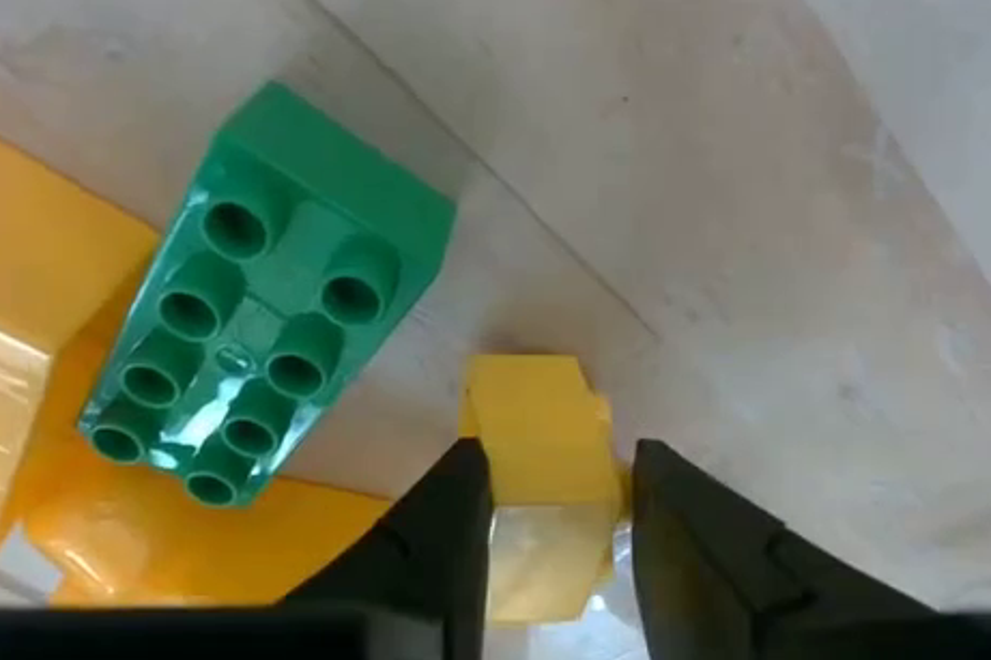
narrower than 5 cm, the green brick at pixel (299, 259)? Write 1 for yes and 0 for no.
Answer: 1
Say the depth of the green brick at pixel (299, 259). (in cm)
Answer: 9.1 cm.
